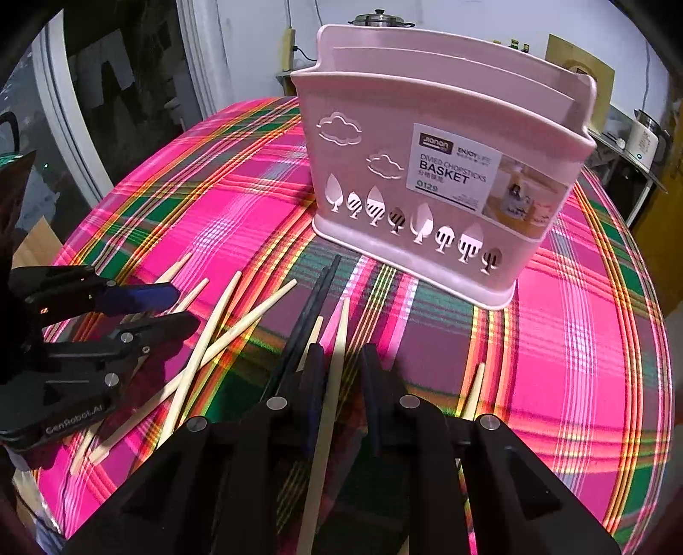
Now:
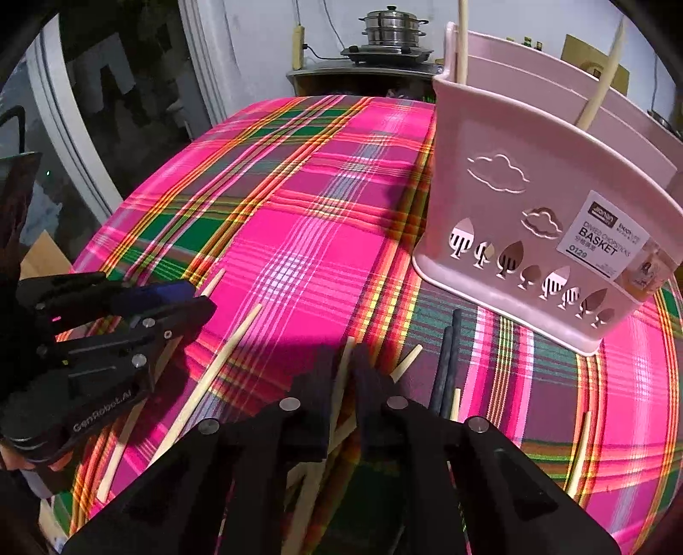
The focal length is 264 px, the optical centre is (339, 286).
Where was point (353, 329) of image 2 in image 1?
[248, 268]
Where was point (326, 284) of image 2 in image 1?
[240, 238]
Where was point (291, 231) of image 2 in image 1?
[228, 204]
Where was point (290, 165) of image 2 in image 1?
[243, 155]
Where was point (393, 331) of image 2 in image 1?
[278, 270]
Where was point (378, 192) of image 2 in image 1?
[305, 173]
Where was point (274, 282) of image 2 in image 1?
[205, 239]
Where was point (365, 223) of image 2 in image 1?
[285, 195]
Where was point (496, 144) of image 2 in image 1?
[332, 108]
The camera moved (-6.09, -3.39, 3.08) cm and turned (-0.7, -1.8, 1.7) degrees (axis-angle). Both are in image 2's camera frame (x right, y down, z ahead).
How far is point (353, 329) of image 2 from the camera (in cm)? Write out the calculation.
Same point in image 1: (248, 268)
Lens distortion: small
Without the rotation = (248, 268) rotated by (0.7, 1.8, -1.7) degrees = (257, 268)
Parallax in x = 257 - 353 = -96 px
Pixels from centre = 257 - 339 = -82 px
Depth = (focal length · move right - pixels from centre · move ahead) / parallax = (264 · (-6.09) - (-82) · 3.08) / (-96) = (-1607.76 - (-252.56)) / (-96) = -1355.2 / (-96) = 14.1 cm
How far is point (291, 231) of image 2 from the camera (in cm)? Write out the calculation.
Same point in image 1: (228, 204)
Lens distortion: too large to triangulate
Depth ≈ 18.4 cm
